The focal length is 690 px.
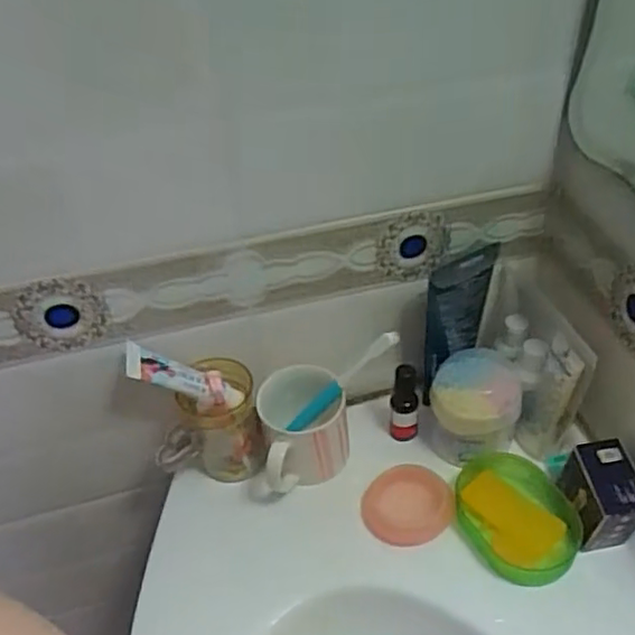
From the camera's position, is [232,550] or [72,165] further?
[232,550]

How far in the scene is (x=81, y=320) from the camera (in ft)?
1.872

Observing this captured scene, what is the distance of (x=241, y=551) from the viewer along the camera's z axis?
0.601 m

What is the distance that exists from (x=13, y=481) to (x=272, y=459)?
0.857 feet

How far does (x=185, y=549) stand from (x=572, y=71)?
1.675 ft

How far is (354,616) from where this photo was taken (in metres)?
0.568

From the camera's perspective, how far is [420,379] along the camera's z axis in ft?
2.269

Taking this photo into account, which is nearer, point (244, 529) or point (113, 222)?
point (113, 222)

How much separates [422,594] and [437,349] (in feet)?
0.745

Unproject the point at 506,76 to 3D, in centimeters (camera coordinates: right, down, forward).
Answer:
(15.0, -18.8, 56.2)

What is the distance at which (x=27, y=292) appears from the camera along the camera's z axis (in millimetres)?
542

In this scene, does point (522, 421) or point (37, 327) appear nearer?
point (37, 327)

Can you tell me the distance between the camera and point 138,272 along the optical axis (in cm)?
56.2

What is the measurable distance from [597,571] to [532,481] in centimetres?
9.6

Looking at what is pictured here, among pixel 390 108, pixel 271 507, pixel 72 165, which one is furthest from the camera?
pixel 271 507

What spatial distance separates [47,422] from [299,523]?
0.807ft

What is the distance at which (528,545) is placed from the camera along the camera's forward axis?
0.574 metres

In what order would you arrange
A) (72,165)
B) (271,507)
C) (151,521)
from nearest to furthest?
(72,165) < (271,507) < (151,521)

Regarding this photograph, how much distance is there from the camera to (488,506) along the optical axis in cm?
60.0

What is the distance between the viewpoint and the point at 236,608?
582 mm

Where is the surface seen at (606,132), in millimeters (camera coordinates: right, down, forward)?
(241, -152, 581)

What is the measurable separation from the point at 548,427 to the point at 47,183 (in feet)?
1.511

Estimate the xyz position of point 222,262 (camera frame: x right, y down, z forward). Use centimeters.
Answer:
(-7.7, -4.3, 57.8)
